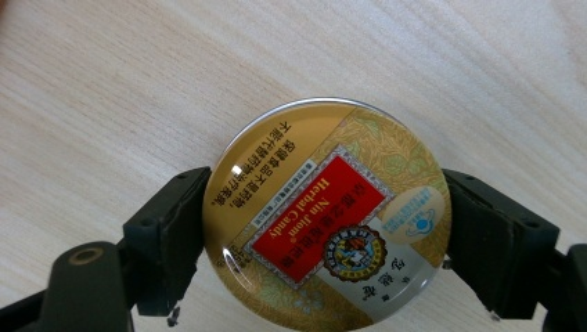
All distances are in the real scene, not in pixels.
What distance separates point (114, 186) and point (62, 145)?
22mm

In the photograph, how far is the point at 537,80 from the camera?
9.7cm

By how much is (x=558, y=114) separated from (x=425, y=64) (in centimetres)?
4.8

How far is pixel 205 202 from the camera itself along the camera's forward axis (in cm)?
7.4

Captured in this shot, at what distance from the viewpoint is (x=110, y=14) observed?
0.312 ft

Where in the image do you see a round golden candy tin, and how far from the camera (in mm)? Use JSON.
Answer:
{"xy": [326, 223], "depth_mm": 72}

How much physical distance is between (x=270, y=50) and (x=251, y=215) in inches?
2.16

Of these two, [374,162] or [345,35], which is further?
[345,35]

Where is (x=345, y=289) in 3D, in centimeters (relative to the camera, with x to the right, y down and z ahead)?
(1.3, 3.1, 7.6)

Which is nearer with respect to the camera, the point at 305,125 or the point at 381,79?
the point at 305,125

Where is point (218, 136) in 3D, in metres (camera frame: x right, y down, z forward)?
(-0.026, -0.010, 0.104)

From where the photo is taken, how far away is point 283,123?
0.068 m

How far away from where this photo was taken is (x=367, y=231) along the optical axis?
0.072 meters

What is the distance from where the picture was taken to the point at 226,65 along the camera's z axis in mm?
98

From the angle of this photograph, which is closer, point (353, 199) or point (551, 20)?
point (353, 199)

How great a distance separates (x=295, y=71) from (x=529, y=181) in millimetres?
90

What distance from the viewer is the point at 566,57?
9.6 cm

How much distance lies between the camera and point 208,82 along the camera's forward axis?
0.099 meters
